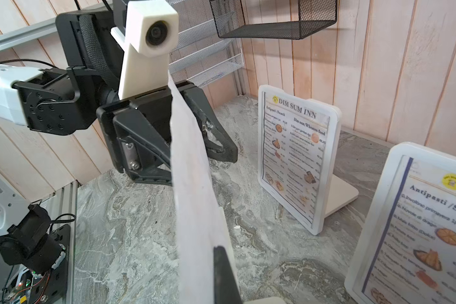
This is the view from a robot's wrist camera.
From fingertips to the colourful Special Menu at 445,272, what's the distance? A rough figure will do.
I estimate 25 cm.
